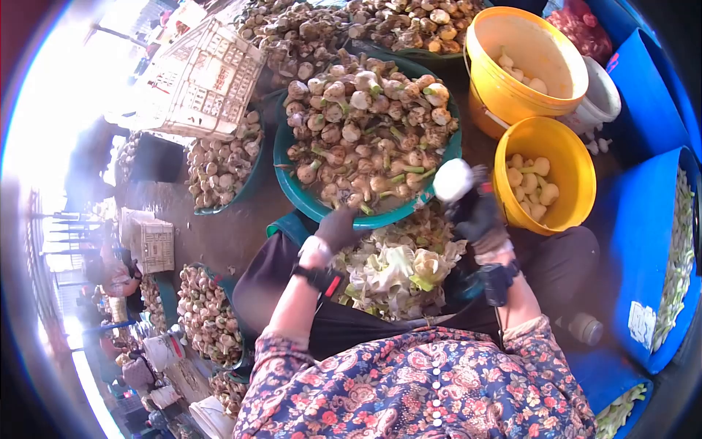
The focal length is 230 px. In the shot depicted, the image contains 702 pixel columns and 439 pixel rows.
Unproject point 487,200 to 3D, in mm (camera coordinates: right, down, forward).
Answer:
(193, -41, 326)

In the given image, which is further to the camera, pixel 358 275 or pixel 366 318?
pixel 358 275

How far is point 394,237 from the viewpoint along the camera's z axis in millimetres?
598

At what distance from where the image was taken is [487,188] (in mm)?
325

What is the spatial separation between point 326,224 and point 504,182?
36.8 centimetres

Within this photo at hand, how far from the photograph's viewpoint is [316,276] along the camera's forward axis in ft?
1.227

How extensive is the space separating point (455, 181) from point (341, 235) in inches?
8.47

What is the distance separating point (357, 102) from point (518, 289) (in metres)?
0.531

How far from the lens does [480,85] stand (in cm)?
41.4

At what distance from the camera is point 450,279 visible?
0.581 metres

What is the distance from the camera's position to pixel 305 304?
349 mm

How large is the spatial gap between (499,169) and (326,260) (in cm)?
38.7

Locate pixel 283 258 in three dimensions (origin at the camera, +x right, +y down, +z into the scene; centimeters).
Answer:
(-19.7, 7.6, 50.3)

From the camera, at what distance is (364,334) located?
1.605 feet

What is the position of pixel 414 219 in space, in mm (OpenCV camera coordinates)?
(129, -17, 609)

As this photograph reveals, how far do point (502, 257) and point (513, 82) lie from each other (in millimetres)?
334

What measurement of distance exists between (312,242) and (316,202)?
11.36 inches

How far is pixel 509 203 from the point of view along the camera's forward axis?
39.5 centimetres

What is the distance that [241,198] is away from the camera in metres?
0.921
